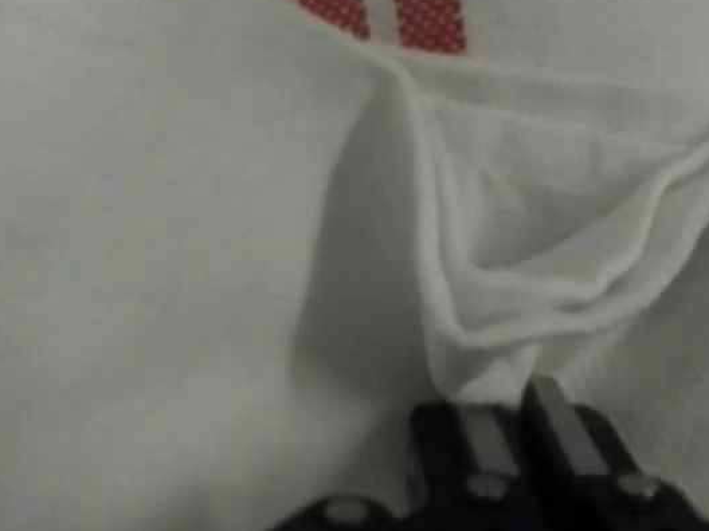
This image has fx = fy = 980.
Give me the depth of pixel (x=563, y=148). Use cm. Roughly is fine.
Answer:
17 cm
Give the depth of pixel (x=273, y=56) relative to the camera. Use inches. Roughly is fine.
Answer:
6 in
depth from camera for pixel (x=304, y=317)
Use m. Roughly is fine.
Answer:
0.16 m
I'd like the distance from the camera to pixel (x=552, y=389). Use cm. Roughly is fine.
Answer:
16 cm
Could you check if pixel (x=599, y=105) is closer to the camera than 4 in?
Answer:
no
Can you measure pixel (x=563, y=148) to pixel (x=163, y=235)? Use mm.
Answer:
67 mm
